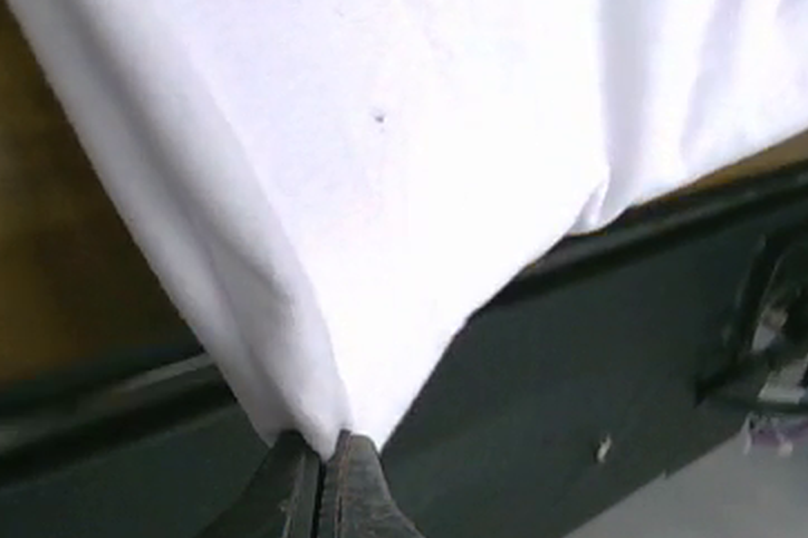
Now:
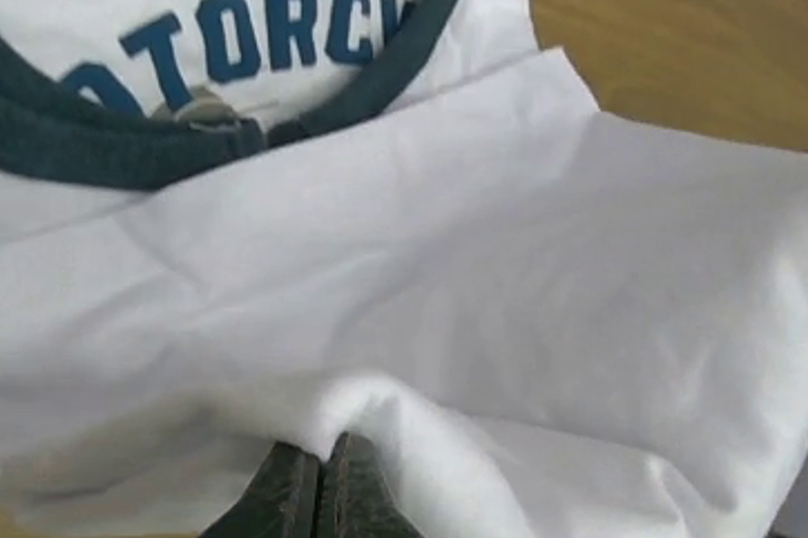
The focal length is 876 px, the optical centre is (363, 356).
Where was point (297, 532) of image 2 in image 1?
on the gripper
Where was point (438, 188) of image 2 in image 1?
out of view
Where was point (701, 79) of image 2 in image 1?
out of view
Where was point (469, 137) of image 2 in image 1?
out of view
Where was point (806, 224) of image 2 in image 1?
out of view
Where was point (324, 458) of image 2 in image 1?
on the gripper
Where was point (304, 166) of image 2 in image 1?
out of view
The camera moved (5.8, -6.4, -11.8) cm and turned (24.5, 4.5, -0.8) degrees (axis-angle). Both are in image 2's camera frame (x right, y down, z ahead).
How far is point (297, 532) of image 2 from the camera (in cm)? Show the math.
Match in image 1: it moves with the camera, so can't triangulate
Depth ~ 9.9 cm
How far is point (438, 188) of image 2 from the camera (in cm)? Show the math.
Match in image 1: out of view, so can't triangulate
Depth ~ 30.0 cm
